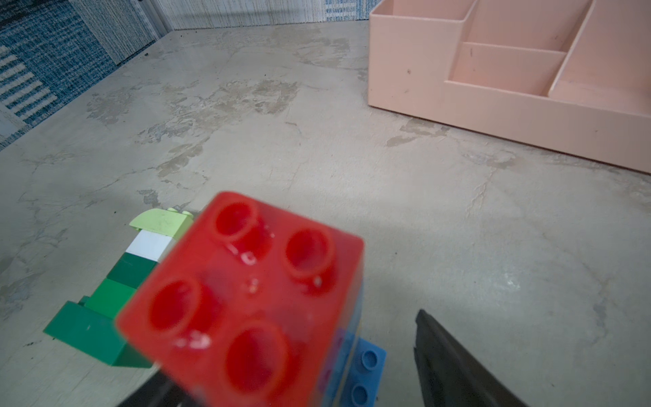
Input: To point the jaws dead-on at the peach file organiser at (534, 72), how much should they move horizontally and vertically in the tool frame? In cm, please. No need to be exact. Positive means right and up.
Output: 19, 9
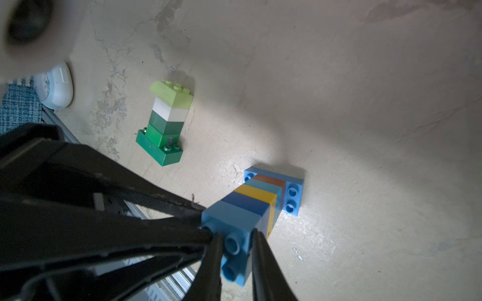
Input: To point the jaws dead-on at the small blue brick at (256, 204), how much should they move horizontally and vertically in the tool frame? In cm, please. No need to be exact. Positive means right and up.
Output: 1, 1
